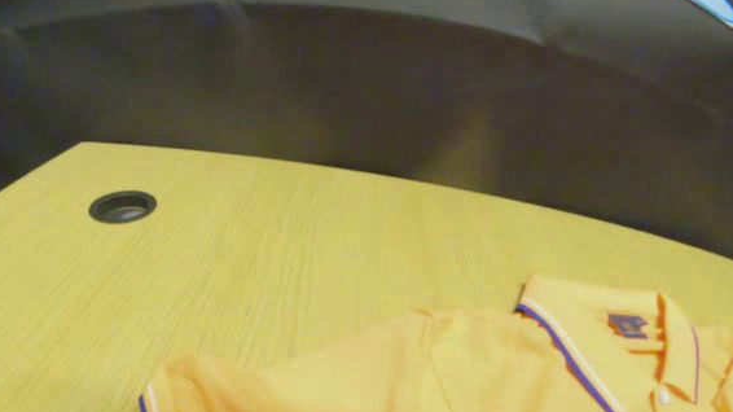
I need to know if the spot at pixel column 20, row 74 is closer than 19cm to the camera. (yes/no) no
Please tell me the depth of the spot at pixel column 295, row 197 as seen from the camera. 35.3cm
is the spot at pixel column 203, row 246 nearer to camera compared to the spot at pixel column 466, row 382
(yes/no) no
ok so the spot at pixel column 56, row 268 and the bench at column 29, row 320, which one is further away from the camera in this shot the spot at pixel column 56, row 268
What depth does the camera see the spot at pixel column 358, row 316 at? 22.6cm
